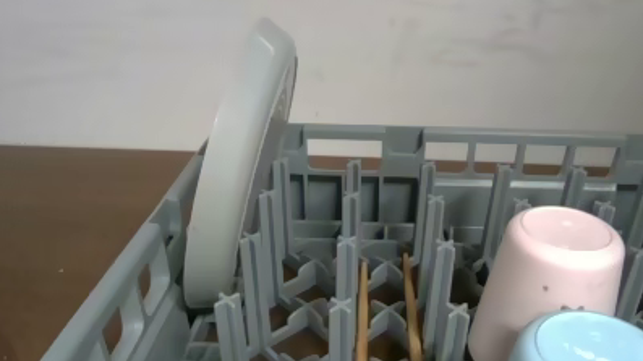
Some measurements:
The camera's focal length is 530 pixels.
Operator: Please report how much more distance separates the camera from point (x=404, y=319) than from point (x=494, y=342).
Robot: With point (x=494, y=342) set to zero depth, point (x=404, y=319) sits at 0.067 m.
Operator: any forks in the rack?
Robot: no, none visible
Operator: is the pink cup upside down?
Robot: yes, it's upside down
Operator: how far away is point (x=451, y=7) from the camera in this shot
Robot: From the lens, point (x=451, y=7) is about 0.559 m away.
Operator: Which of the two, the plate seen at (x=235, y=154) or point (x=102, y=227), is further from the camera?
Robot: In terms of distance to the camera, between the plate seen at (x=235, y=154) and point (x=102, y=227) the larger belongs to point (x=102, y=227).
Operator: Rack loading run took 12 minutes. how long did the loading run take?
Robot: 12 minutes
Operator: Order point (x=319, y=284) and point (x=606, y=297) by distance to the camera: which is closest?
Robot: Point (x=319, y=284) and point (x=606, y=297) differ in depth, and the closer of them is point (x=606, y=297).
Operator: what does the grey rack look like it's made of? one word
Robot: plastic
